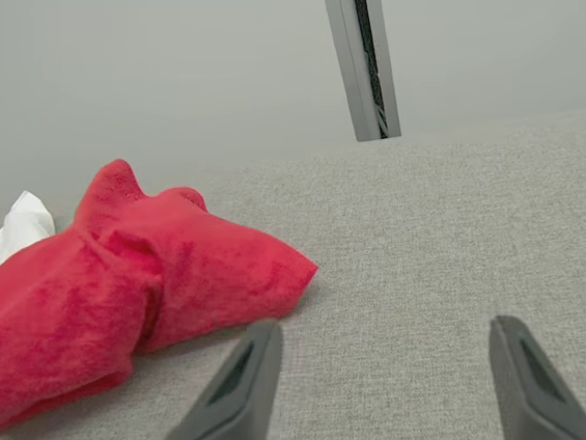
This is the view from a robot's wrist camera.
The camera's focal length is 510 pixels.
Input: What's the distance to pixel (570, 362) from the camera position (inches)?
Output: 6.9 in.
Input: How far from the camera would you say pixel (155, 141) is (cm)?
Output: 80.0 cm.
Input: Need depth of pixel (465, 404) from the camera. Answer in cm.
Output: 17.3 cm.
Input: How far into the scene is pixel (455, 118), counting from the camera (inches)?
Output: 27.6 in.
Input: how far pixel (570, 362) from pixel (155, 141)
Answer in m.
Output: 0.711 m.
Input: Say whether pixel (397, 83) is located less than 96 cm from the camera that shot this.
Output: Yes.
